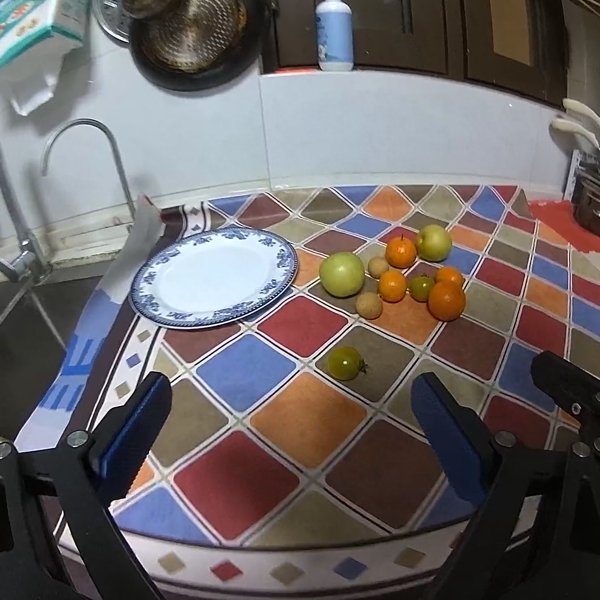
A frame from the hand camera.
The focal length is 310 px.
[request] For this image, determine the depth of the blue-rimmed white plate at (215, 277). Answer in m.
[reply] 0.390 m
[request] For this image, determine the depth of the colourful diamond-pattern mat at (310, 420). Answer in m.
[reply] 0.224 m
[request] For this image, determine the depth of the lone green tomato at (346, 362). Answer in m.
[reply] 0.245 m
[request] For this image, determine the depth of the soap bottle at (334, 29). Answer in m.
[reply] 0.363 m
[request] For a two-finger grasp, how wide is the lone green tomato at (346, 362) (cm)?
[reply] 3.1 cm
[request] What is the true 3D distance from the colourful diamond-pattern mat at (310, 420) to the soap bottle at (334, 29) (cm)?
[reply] 54.3 cm
